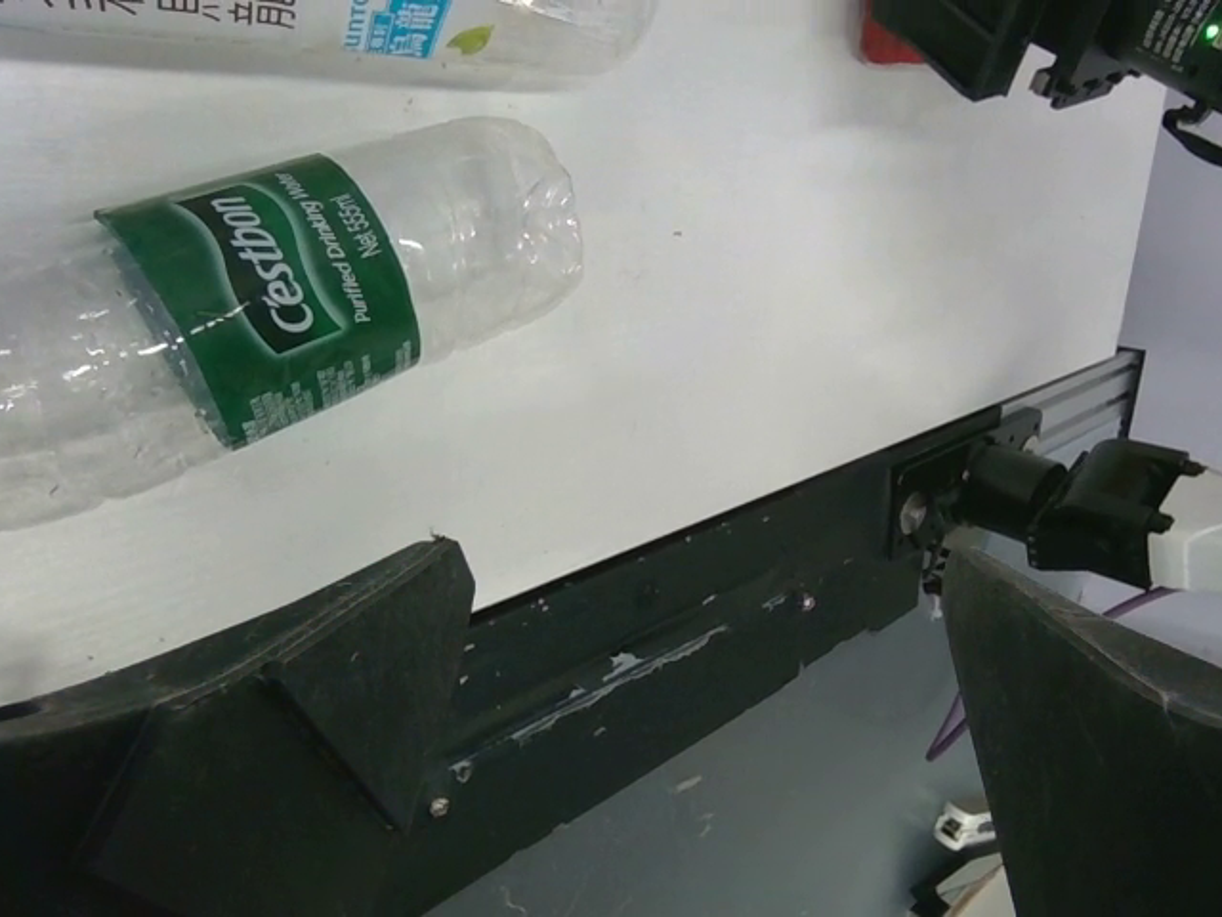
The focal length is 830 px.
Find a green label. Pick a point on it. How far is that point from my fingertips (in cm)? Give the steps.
Where the fingertips would meet: pixel (703, 560), depth ~ 14.9 cm
Green label: pixel (260, 249), depth ~ 20.0 cm
Ahead = object depth - fingertip depth = 20.0 - 14.9 = 5.1 cm
Right of the fingertips ~ -10.9 cm
Down from the fingertips ~ -7.0 cm
Total distance = sqrt(ahead**2 + right**2 + down**2) = sqrt(5.1**2 + (-10.9)**2 + (-7.0)**2) = 13.9 cm
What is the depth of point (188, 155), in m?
0.230
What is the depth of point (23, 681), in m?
0.239
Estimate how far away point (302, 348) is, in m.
0.209
